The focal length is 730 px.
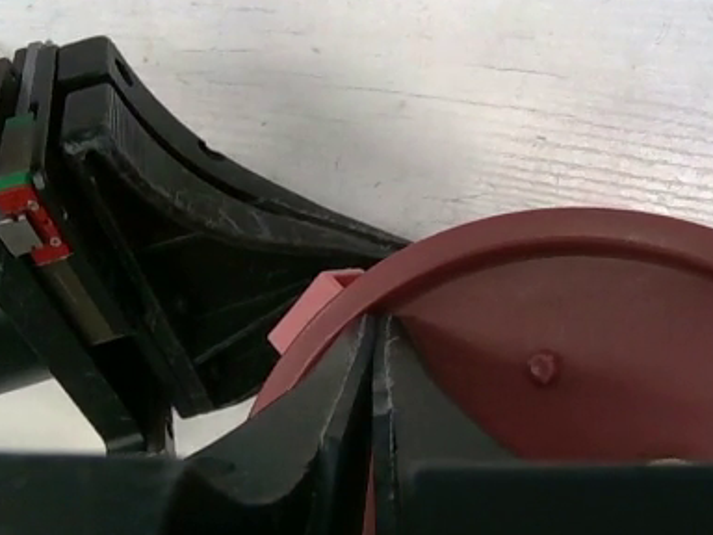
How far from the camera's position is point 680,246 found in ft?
0.392

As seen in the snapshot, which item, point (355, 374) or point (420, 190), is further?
point (420, 190)

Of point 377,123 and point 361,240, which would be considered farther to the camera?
point 377,123

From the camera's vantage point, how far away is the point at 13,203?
5.89 inches

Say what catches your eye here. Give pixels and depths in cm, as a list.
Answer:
- flat red disc lid [704,392]: 12.3 cm

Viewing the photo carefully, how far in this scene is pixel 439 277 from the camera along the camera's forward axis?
0.450 ft

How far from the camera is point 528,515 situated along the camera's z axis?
0.032 meters

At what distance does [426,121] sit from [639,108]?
0.258 ft

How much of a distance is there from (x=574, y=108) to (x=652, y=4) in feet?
0.145

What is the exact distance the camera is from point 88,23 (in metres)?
0.339

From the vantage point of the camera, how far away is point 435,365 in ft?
0.456

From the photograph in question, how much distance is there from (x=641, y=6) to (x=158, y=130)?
6.74 inches

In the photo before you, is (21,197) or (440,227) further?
(440,227)

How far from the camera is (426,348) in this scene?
0.457 ft

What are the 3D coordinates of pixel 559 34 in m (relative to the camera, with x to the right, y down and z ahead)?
(0.074, -0.085, 0.258)

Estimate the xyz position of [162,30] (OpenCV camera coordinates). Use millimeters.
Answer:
(-85, -104, 324)

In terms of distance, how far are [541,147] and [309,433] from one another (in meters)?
0.200

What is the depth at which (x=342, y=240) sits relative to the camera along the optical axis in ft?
0.703
